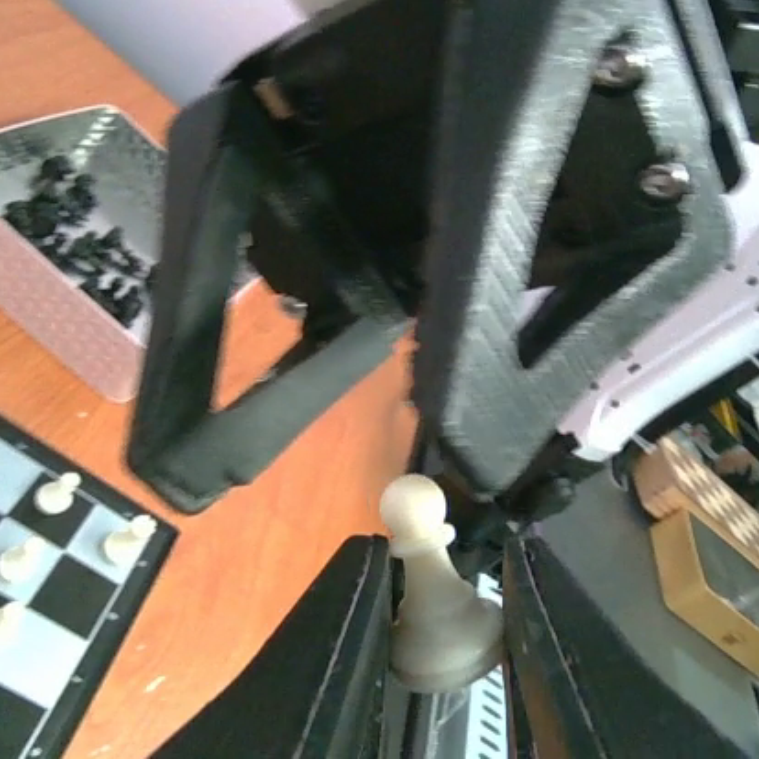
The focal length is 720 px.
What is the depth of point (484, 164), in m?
0.09
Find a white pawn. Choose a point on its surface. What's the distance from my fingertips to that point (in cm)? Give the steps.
Where the fingertips would meet: at (447, 583), depth ~ 9.5 cm
White pawn: at (54, 497), depth ~ 35.1 cm
Forward = object depth - fingertip depth = 35.1 - 9.5 = 25.6 cm
Right of the fingertips ~ -19.0 cm
Down from the fingertips ~ 5.2 cm
Total distance = sqrt(forward**2 + right**2 + down**2) = sqrt(25.6**2 + (-19.0)**2 + 5.2**2) = 32.3 cm
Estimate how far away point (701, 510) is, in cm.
87.1
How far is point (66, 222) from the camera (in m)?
0.49
